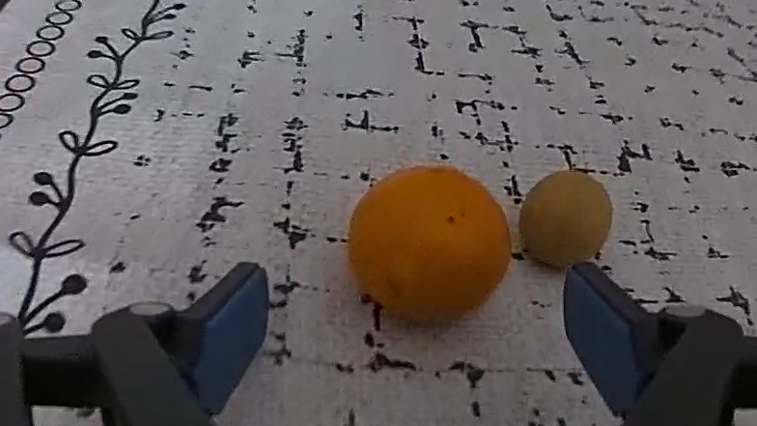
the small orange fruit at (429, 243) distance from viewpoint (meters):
0.16
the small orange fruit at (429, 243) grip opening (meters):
0.04
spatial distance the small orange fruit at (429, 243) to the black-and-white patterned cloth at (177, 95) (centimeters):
11
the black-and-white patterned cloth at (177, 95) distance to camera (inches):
9
